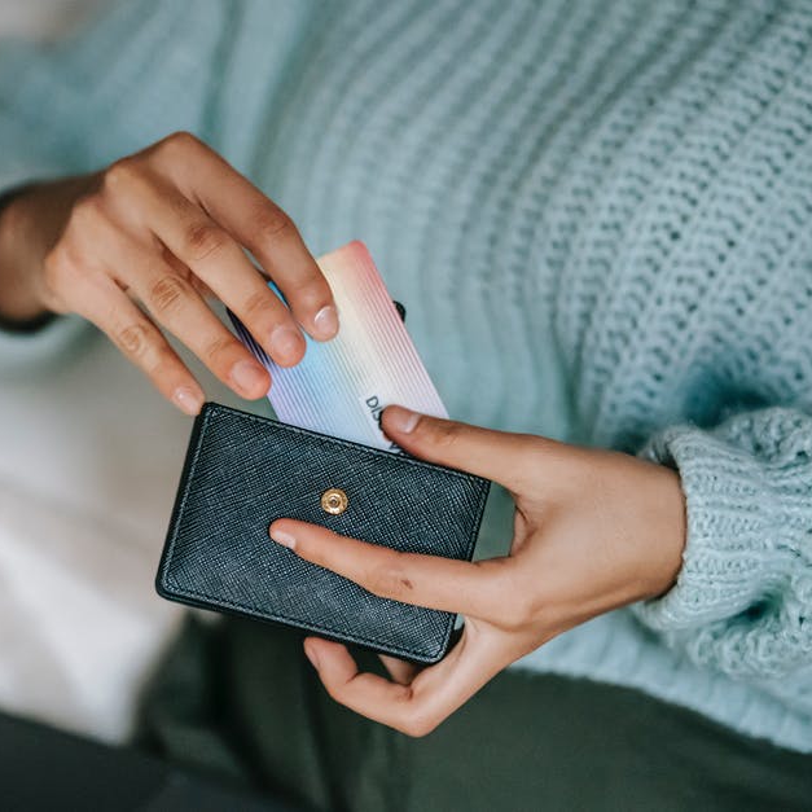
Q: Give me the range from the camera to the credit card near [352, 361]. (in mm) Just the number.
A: 465
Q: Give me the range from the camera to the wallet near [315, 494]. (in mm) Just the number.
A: 459
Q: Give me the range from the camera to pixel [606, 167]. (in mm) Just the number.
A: 553
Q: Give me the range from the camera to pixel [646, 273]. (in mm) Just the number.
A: 538
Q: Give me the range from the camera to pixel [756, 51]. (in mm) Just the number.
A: 540
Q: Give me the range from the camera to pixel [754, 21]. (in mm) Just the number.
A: 555
